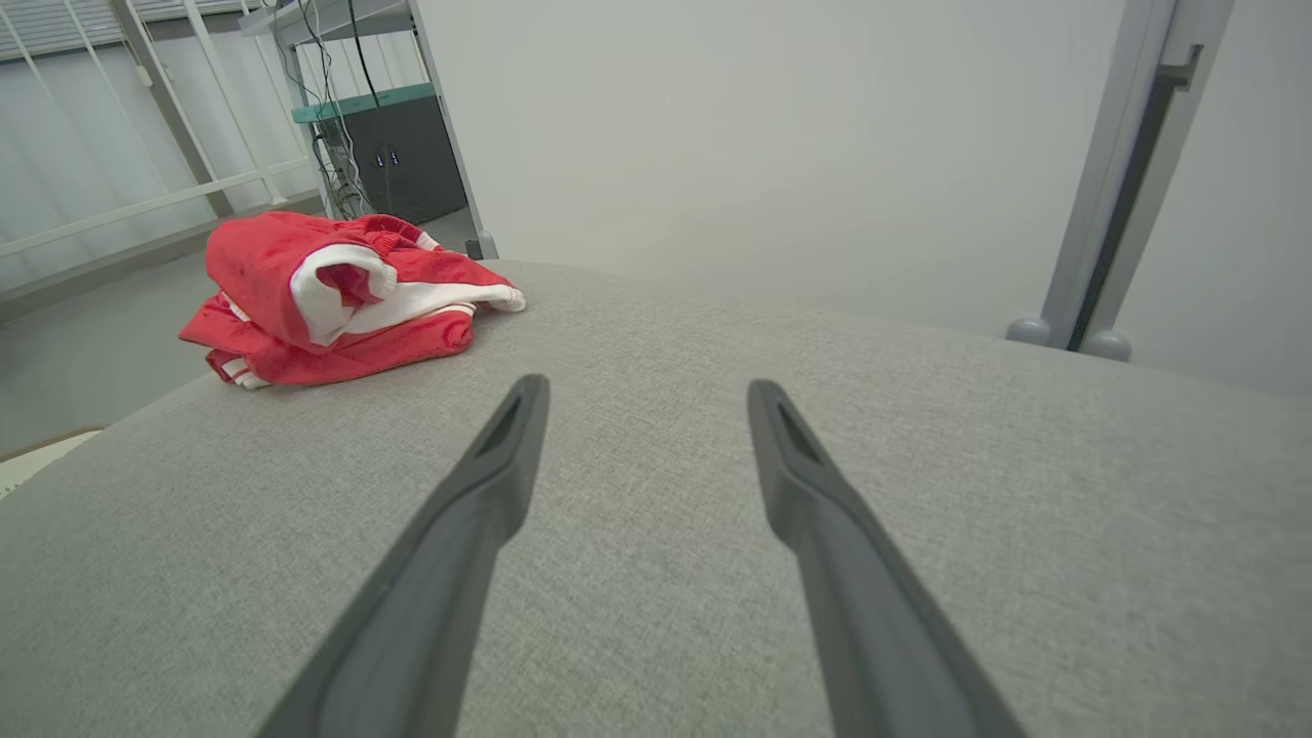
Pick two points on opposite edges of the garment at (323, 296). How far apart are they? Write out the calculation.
Real span ≈ 22.3 cm
Edge pixels: (203, 304), (513, 284)
Apparent span = √((513 - 203)² + (304 - 284)²) = 311 px
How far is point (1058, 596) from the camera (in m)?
0.158
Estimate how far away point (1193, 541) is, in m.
0.168
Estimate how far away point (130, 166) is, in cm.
213.1
